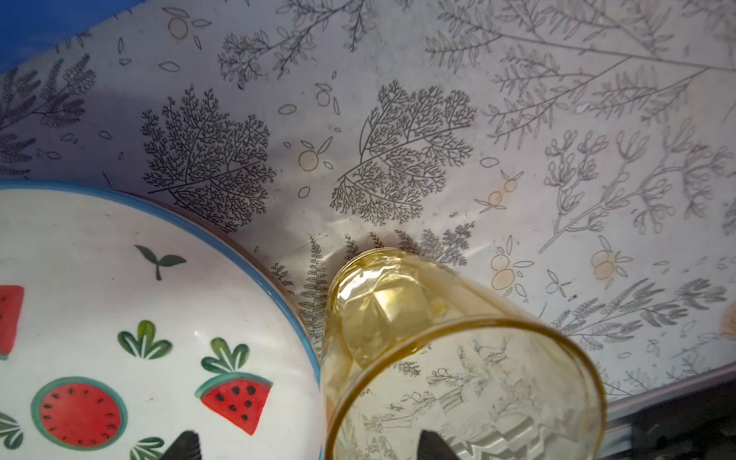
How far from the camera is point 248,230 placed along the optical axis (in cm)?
15.8

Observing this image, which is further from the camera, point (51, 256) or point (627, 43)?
point (627, 43)

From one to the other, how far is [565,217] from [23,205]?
0.239 metres

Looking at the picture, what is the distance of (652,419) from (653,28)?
0.218 metres

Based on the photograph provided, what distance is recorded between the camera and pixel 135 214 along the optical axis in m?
0.107

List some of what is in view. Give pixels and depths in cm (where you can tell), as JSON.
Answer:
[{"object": "amber tumbler", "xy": [457, 358]}, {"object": "watermelon plate", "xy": [52, 254], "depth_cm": 10.8}]

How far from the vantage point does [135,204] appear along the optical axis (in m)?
0.102

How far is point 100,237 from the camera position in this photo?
11.0cm

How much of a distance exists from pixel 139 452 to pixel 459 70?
226 millimetres

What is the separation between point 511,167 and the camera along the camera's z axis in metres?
0.183

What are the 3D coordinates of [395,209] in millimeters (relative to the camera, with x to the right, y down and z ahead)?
(12, -8, 174)

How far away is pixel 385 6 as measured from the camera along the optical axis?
0.496 ft

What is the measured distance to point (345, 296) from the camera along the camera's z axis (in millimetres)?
162

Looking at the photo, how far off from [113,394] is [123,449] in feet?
0.102

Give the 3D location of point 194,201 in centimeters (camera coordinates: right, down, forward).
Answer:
(-8.3, -1.3, 14.9)

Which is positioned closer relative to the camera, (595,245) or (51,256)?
(51,256)

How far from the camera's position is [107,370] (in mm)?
126

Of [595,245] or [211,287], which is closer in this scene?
[211,287]
